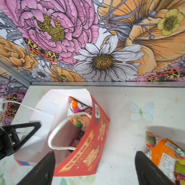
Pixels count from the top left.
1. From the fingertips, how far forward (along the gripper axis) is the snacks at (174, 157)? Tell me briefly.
Around 5 in forward.
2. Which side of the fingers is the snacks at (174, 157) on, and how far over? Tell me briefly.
About 9 in to the right.
